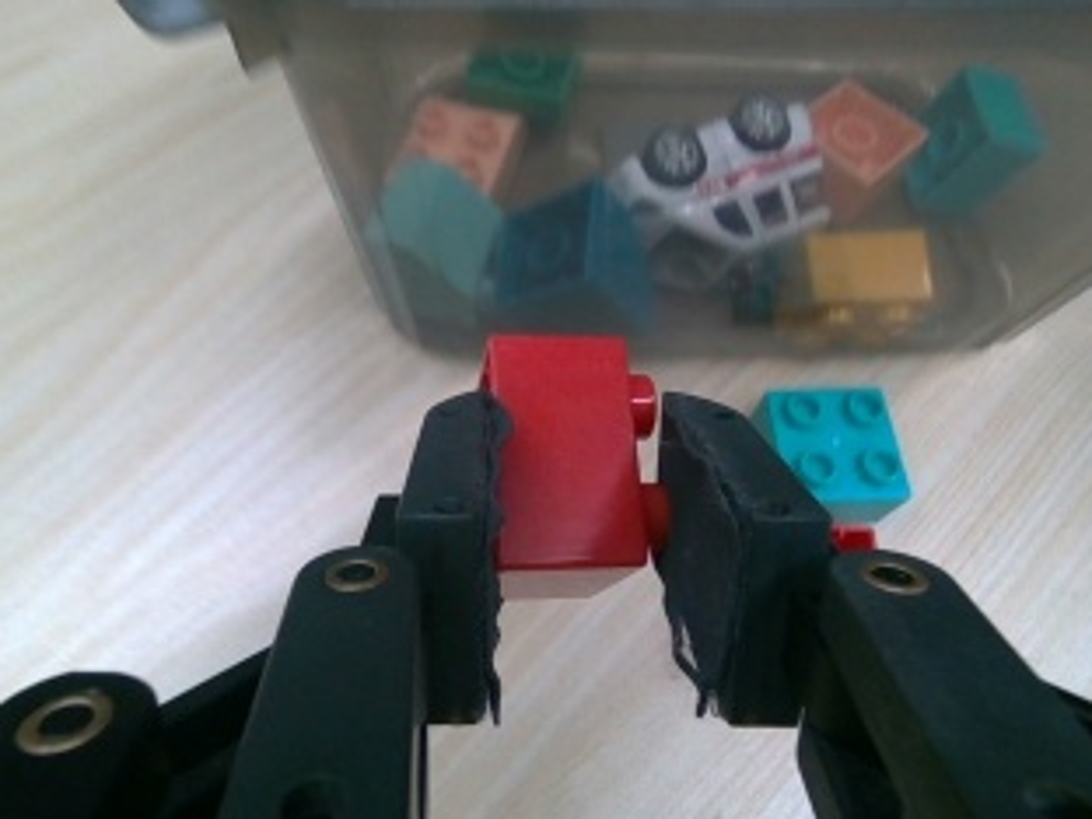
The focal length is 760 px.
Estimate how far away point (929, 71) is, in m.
0.12
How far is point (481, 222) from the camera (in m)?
0.16
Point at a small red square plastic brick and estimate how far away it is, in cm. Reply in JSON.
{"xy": [579, 509], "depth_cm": 10.2}
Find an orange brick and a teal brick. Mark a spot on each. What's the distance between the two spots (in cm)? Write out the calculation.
Orange brick: pixel (467, 134), depth ≈ 13.8 cm
Teal brick: pixel (985, 141), depth ≈ 14.0 cm
Gap in the image plane ≈ 9.6 cm
Depth gap = 14.0 − 13.8 = 0.2 cm
Distance = √(gap in the image plane² + depth gap²) = √(9.6² + 0.2²) = 9.6 cm
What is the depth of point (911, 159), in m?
0.14
